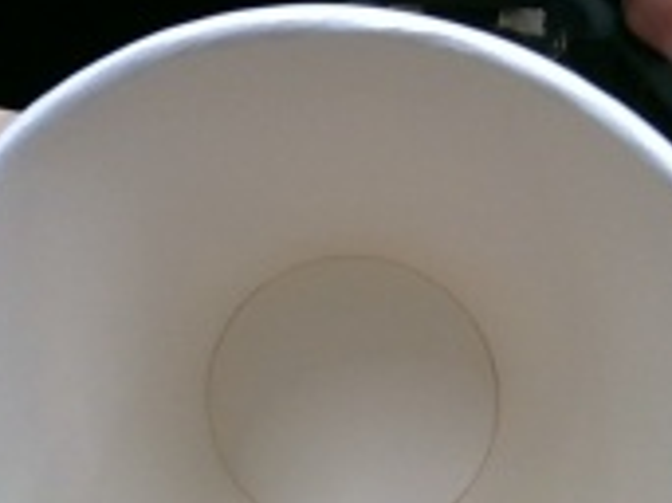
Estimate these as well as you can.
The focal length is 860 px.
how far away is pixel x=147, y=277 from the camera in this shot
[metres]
The camera sees pixel x=147, y=277 at a depth of 0.099 m.
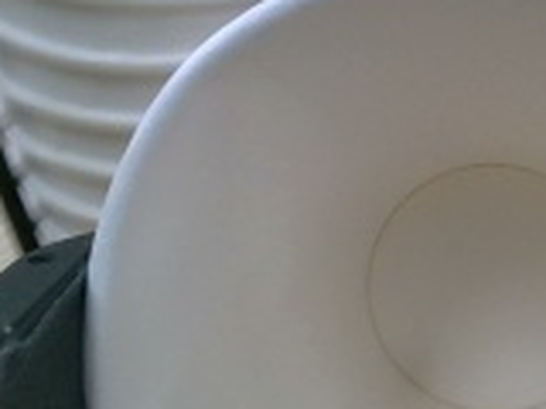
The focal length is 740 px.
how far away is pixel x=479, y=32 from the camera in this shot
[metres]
The camera sees pixel x=479, y=32 at a depth of 0.075 m.
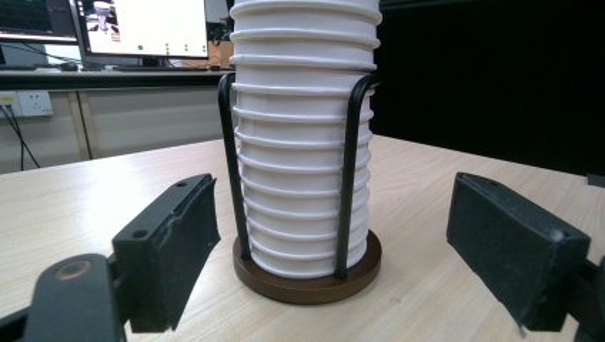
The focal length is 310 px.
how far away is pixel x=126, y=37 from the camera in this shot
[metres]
The camera sees pixel x=126, y=37 at a depth of 1.518 m.
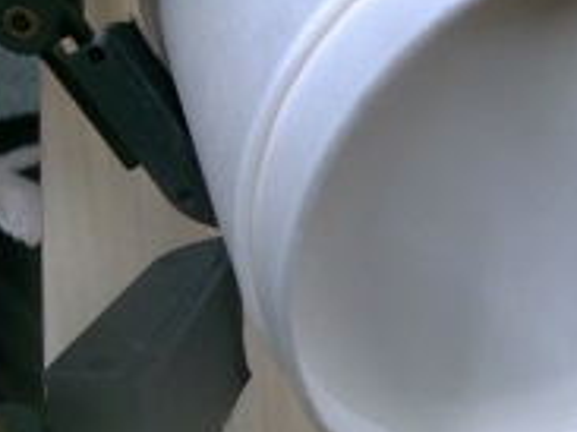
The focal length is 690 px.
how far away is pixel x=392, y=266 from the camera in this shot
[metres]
The camera sees pixel x=392, y=266 at a depth of 0.065 m.
